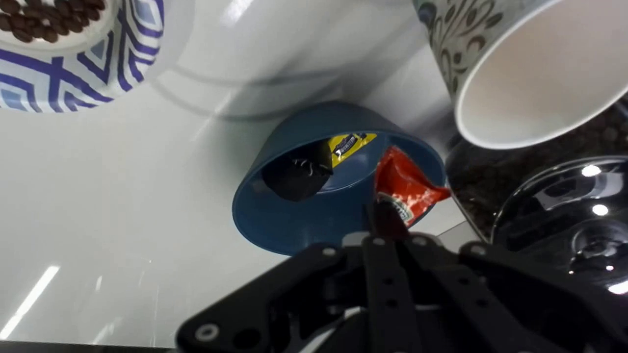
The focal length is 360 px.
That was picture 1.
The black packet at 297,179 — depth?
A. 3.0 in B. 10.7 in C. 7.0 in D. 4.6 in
B
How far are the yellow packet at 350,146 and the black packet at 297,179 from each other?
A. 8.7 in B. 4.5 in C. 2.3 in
C
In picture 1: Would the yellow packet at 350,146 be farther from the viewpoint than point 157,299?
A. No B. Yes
A
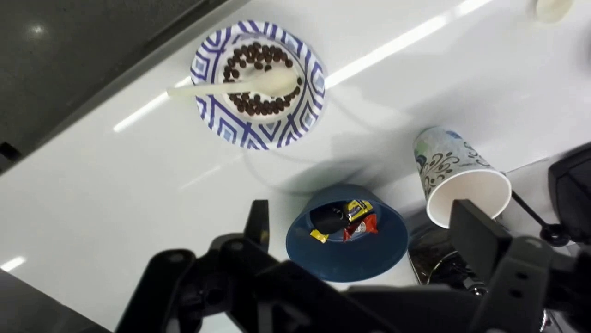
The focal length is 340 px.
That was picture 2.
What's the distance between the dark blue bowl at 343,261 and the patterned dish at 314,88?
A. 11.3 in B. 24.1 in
A
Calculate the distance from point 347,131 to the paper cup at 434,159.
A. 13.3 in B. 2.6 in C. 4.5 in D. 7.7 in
C
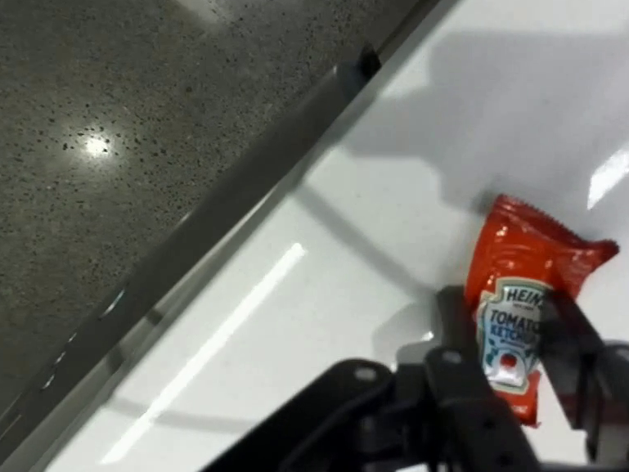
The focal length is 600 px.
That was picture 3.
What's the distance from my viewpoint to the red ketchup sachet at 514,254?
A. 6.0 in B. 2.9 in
A
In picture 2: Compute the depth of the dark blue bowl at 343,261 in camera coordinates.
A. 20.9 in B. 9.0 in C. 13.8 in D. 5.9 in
A
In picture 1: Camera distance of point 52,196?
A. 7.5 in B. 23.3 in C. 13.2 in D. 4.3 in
C
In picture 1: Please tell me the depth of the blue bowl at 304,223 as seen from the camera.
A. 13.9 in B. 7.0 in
A
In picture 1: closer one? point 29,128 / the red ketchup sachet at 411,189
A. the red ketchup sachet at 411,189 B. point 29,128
A
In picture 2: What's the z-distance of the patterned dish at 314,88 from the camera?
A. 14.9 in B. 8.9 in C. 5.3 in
A
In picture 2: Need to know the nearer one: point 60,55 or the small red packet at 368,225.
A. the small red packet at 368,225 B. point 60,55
A
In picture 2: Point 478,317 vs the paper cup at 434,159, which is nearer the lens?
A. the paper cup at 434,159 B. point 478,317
B
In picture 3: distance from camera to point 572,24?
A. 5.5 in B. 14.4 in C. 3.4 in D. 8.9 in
A
